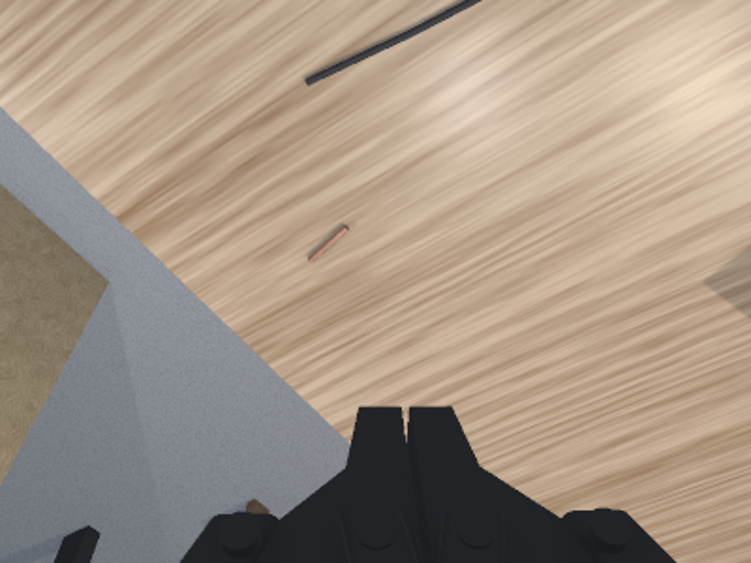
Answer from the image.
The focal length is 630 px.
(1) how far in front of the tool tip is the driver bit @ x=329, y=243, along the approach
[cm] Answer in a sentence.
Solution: Along the gripper's pointing direction, the driver bit @ x=329, y=243 lies ahead of the fingertips by 26.4 cm.
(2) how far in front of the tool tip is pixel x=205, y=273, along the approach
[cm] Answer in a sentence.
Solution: Along the gripper's pointing direction, pixel x=205, y=273 lies ahead of the fingertips by 27.2 cm.
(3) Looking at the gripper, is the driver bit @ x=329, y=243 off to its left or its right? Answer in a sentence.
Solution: Aligning the TCP with the driver bit @ x=329, y=243 requires a shift to the left.
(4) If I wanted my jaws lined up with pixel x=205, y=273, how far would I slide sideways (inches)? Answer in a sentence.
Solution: The off-center distance of pixel x=205, y=273 from the gripper centerline is 3.7 in to the left.
